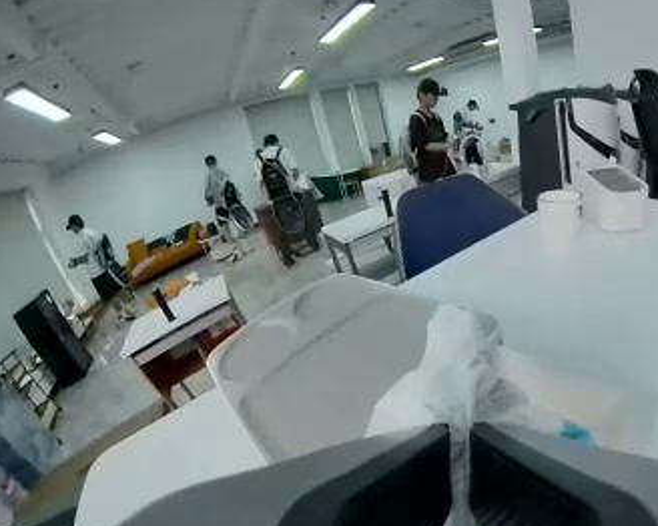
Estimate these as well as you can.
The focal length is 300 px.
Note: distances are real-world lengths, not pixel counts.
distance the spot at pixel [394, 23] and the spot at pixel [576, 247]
4.39 metres

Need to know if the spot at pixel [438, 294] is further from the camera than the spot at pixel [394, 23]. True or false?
False

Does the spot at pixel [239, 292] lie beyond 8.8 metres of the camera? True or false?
False

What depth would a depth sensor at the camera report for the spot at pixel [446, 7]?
2.94 metres

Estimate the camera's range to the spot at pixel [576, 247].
0.41 metres

